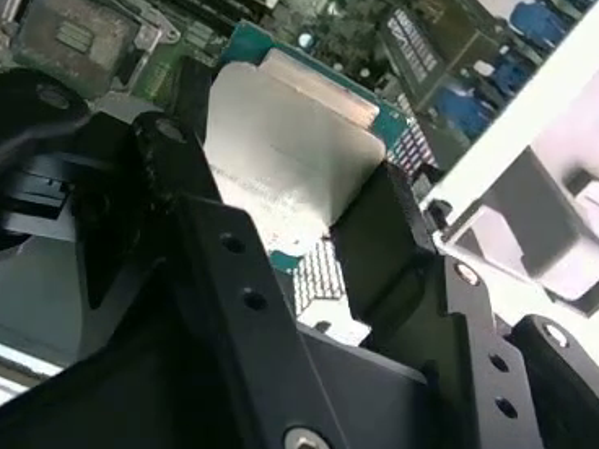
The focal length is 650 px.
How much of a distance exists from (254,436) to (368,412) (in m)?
0.026

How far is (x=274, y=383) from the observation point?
0.068 meters

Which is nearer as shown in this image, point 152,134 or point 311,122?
point 152,134

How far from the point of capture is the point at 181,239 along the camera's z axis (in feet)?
0.271

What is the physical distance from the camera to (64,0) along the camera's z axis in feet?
1.101

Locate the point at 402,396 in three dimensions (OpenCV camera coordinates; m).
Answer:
(0.014, 0.023, 0.090)

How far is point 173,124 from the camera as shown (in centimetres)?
11.2

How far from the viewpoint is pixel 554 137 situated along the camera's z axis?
419 millimetres

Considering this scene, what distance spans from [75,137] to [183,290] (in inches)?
1.46

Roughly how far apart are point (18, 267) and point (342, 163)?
250 millimetres

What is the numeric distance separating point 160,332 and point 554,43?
197 millimetres

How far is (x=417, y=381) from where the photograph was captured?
9.5 centimetres

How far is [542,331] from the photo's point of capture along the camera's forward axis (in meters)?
0.117

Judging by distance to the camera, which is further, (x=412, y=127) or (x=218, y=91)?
(x=412, y=127)

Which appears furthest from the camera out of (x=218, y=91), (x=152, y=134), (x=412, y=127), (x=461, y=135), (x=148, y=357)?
(x=412, y=127)

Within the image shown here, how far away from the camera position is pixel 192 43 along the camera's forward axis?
358mm

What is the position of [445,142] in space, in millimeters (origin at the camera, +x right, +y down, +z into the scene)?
(63, -36, 285)

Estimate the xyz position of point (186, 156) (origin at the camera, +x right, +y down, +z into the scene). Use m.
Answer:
(-0.019, -0.011, 0.104)

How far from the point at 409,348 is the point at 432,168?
0.154m

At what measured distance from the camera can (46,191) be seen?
100 millimetres

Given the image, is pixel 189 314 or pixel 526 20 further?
pixel 526 20

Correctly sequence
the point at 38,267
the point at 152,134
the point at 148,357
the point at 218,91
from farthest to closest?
1. the point at 38,267
2. the point at 218,91
3. the point at 152,134
4. the point at 148,357
